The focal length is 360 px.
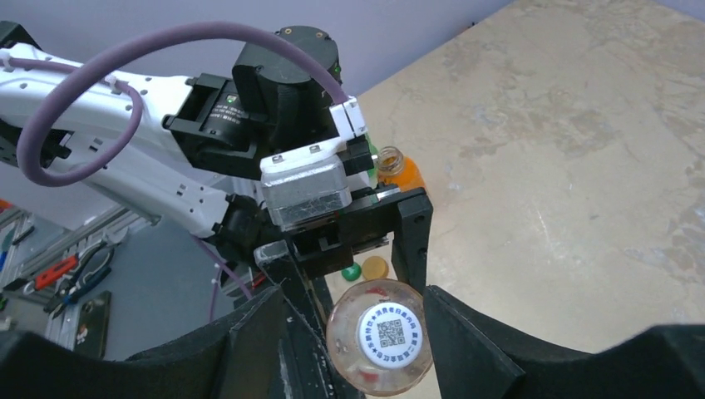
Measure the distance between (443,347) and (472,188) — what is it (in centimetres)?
47.9

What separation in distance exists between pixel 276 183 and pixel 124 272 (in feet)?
2.554

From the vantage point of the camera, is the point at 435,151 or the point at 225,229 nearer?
the point at 225,229

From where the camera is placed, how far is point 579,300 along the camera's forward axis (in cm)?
42.2

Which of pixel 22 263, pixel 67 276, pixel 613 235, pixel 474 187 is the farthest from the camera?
pixel 22 263

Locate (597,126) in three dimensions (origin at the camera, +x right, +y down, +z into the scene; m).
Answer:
(0.351, -0.113, 0.526)

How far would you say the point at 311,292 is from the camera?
0.254 meters

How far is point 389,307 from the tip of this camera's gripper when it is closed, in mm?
31

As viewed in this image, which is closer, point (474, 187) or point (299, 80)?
point (299, 80)

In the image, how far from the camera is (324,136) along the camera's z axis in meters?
0.264

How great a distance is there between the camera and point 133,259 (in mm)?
784

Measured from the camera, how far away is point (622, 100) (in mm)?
532

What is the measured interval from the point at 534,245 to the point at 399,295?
13.06 inches

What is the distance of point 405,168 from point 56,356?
19.05 inches

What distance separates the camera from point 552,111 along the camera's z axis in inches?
22.40

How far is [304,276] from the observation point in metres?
0.263

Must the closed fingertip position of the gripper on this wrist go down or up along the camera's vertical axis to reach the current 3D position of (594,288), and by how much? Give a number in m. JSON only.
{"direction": "down", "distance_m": 0.064}

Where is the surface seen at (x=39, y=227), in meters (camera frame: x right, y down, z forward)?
(-0.997, 0.073, 1.113)

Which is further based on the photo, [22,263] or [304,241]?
[22,263]

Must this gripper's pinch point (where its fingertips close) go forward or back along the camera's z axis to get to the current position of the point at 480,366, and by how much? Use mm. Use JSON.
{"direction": "back", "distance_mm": 70}

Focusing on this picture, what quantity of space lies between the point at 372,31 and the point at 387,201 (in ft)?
1.932

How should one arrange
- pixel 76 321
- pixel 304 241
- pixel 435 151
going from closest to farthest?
pixel 304 241 → pixel 435 151 → pixel 76 321

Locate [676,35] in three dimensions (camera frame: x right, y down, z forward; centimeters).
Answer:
(49.2, -26.1, 55.3)

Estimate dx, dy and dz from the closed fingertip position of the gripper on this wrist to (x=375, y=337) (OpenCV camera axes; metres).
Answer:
(0.010, 0.025, 0.017)

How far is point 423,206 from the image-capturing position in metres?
0.231

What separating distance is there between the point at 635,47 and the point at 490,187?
333 mm

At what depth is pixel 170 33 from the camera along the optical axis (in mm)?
143
